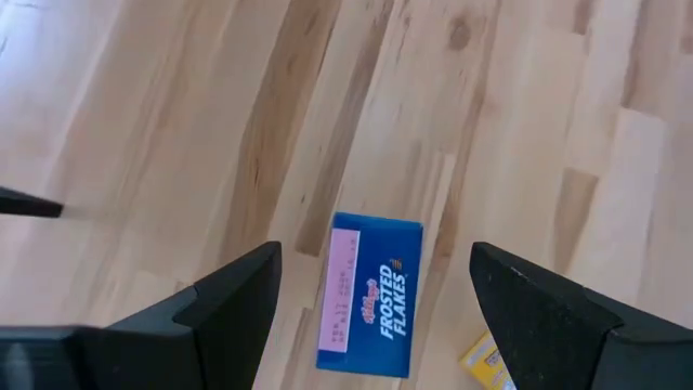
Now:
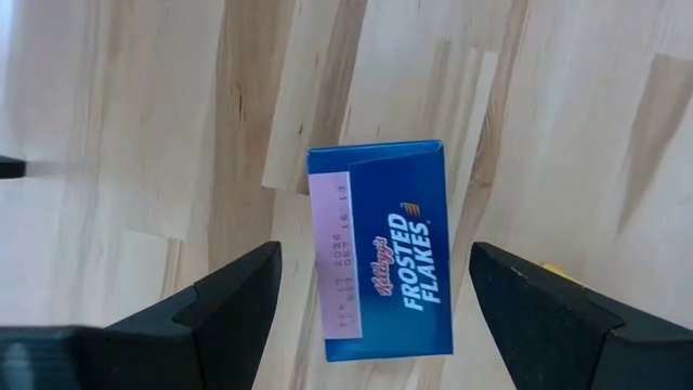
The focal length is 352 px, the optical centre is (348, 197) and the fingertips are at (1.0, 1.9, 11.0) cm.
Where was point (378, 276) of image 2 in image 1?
[366, 307]
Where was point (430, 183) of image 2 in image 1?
[411, 249]
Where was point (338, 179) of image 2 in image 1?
[352, 235]
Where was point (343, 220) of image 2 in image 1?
[349, 263]
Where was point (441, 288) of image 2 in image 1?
[407, 325]
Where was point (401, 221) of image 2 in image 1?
[388, 271]
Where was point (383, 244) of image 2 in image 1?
[373, 285]
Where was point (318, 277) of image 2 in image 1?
[322, 303]
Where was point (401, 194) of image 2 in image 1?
[391, 252]
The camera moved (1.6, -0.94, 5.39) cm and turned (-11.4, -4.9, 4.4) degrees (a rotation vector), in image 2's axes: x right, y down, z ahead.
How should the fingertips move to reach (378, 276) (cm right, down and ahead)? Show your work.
Match in image 1: (366, 307)
Lens distortion: small
Without the rotation = (366, 307) rotated by (11.4, 4.9, -4.4) degrees = (401, 232)
Shift in y = 232 − 276 = -44 px
Pixels from centre = 232 − 197 = 35 px
Depth = (focal length × move down − pixels from centre × move ahead) / shift = (352 × (-0.94) − 35 × 5.39) / (-44) = (-330.88 − 188.65) / (-44) = -519.53 / (-44) = 11.8 cm
Right of the camera = (x − centre x) × depth / focal length = (378 − 348) × 11.8 / 352 = 1.0 cm
Down from the camera = (y − centre y) × depth / focal length = (276 − 197) × 11.8 / 352 = 2.6 cm
Offset = (right, down, depth) − fingertips = (1.0, 2.6, 11.8) − (1.0, 1.9, 11.0) = (0.0, 0.7, 0.8) cm
Would closing now pinch that exact spot? maybe
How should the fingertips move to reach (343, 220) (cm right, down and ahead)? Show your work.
Match in image 1: (349, 263)
Lens distortion: small
Without the rotation = (349, 263) rotated by (11.4, 4.9, -4.4) degrees = (381, 191)
Shift in x = 381 − 343 = 38 px
Pixels from centre = 381 − 348 = 33 px
Depth = (focal length × move right − pixels from centre × move ahead) / shift = (352 × 1.6 − 33 × 5.39) / 38 = (563.2 − 177.87) / 38 = 385.33 / 38 = 10.1 cm
Right of the camera = (x − centre x) × depth / focal length = (343 − 348) × 10.1 / 352 = -0.1 cm
Down from the camera = (y − centre y) × depth / focal length = (220 − 197) × 10.1 / 352 = 0.7 cm
Offset = (right, down, depth) − fingertips = (-0.1, 0.7, 10.1) − (1.0, 1.9, 11.0) = (-1.1, -1.2, -0.9) cm
Would closing now pinch that exact spot? maybe
